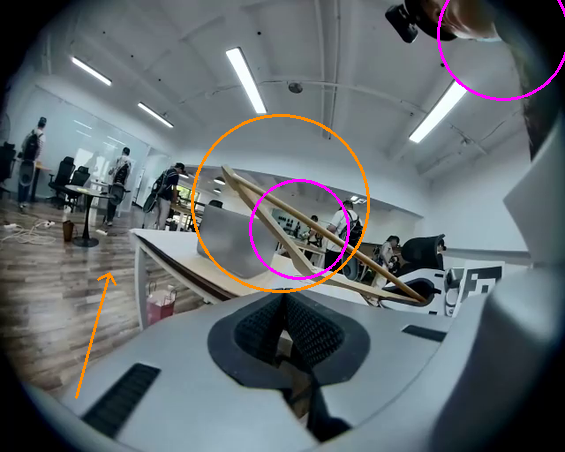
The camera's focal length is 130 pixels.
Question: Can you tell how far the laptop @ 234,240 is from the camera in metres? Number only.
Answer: 0.59

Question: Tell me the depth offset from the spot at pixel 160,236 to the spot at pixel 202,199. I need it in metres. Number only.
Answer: 5.76

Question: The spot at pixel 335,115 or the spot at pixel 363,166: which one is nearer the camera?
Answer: spot at pixel 335,115

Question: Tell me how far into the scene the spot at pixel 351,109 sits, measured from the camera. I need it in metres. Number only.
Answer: 2.21

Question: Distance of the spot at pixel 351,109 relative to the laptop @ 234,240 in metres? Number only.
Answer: 3.58

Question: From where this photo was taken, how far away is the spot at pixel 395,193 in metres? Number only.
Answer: 3.03

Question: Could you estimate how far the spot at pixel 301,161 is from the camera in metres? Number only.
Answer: 3.54

